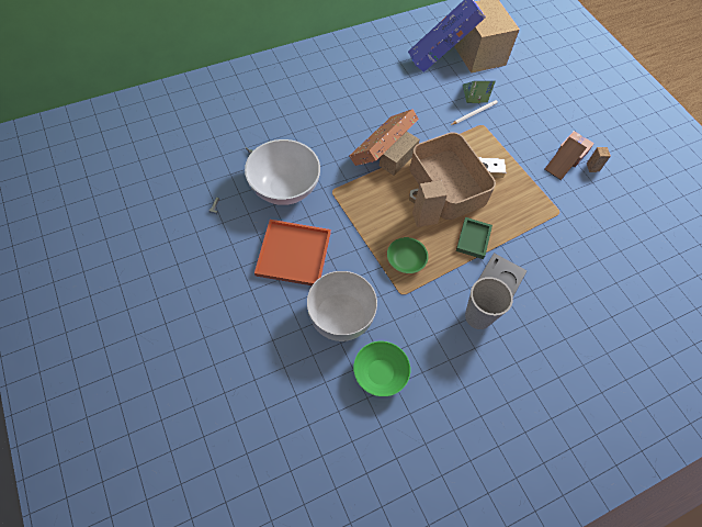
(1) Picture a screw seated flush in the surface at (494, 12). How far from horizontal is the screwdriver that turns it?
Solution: 90 degrees
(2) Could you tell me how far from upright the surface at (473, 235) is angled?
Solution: 90 degrees
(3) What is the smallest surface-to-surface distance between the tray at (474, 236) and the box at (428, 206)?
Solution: 5cm
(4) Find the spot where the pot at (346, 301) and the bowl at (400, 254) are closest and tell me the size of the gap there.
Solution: 8cm
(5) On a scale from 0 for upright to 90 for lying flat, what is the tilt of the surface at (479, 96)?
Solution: 0 degrees
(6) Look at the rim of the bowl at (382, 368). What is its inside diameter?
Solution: 9cm
